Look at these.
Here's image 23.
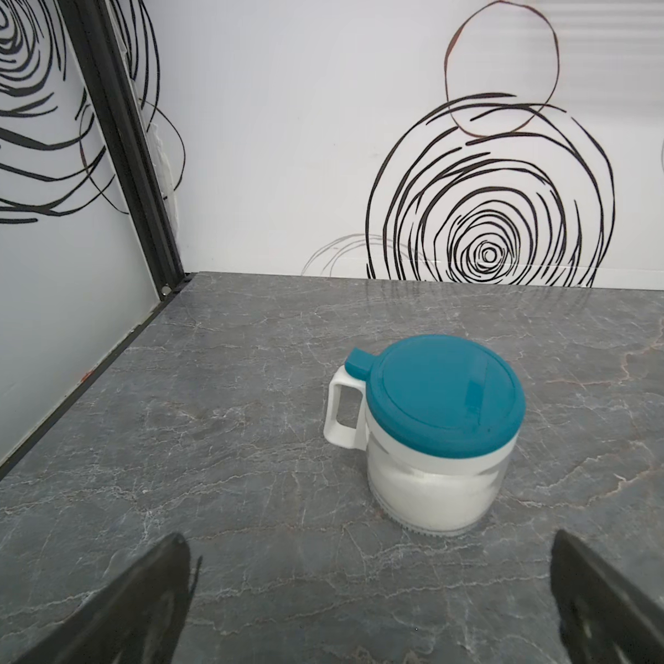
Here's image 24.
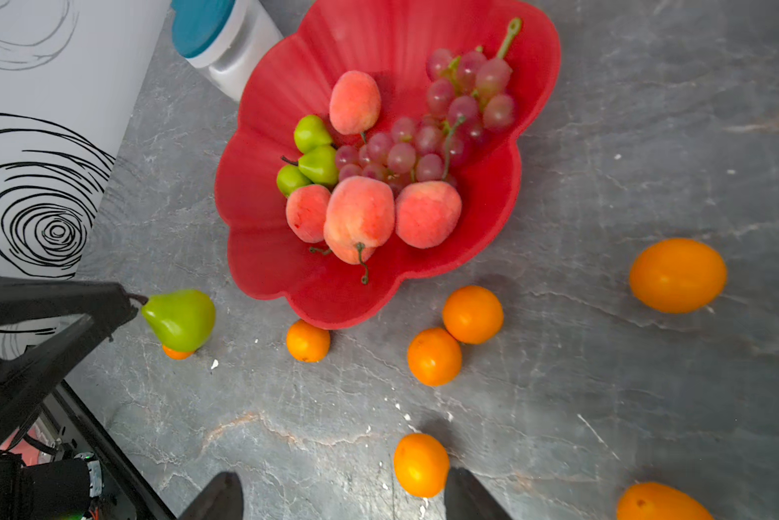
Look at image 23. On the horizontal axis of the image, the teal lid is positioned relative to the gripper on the right.
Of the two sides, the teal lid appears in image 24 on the left.
